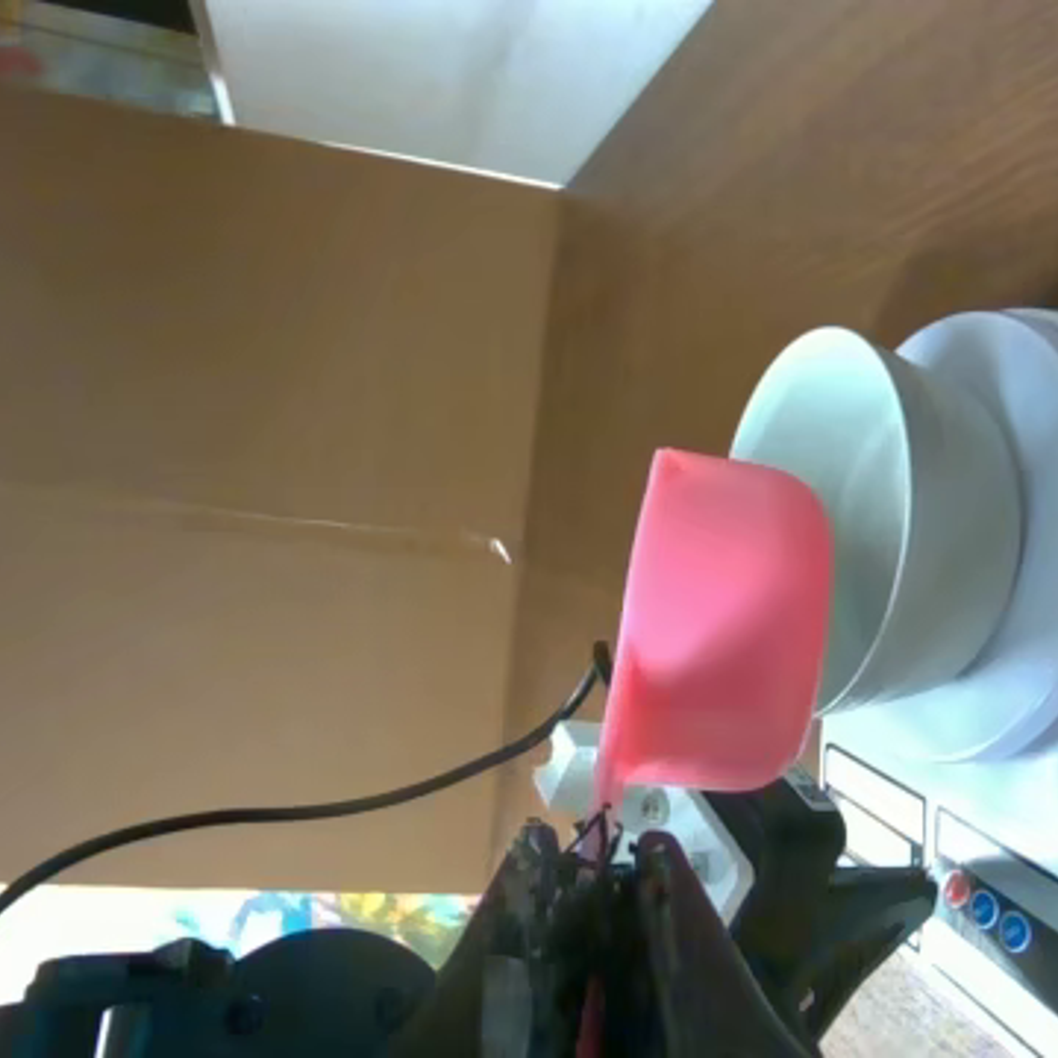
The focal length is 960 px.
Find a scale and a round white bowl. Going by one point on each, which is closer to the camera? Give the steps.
Scale: at (997, 774), depth ≈ 28.6 cm
Round white bowl: at (933, 545), depth ≈ 24.3 cm
Comparison: 24.3 < 28.6
Closer to the camera: round white bowl
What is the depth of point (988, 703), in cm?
27.2
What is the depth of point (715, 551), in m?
0.113
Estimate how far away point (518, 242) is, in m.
1.087
